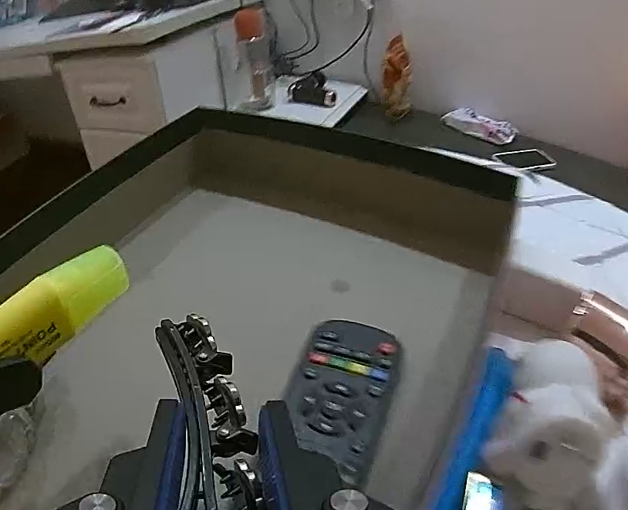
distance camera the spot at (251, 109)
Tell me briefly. About 116.3 cm from the camera.
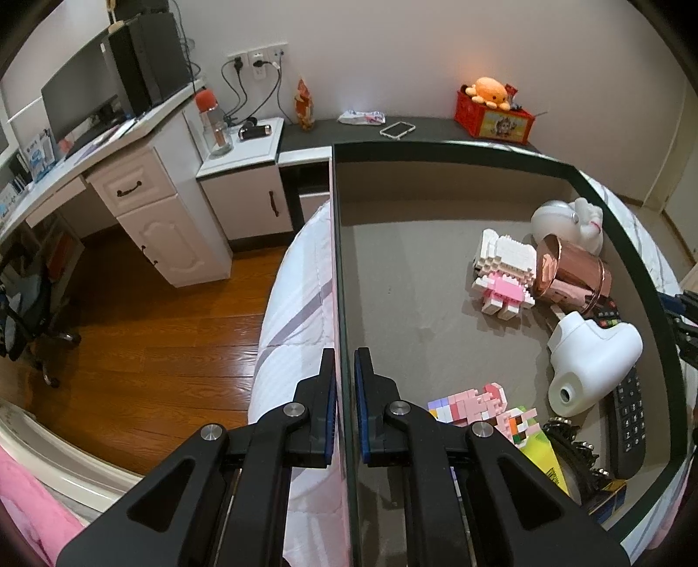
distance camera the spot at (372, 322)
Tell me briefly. About 15.1 cm from the camera.
